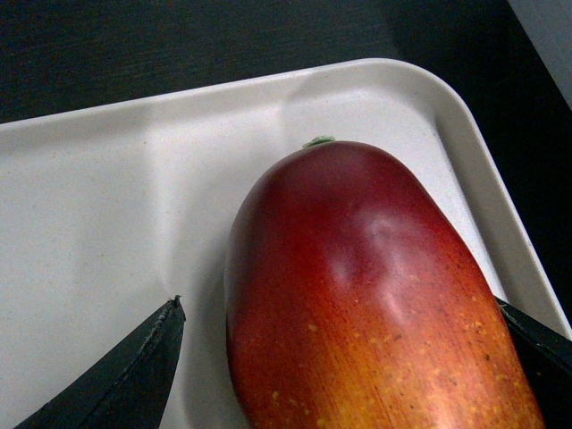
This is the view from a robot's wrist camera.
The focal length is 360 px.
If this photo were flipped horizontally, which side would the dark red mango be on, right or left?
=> Left
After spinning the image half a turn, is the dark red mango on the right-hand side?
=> No
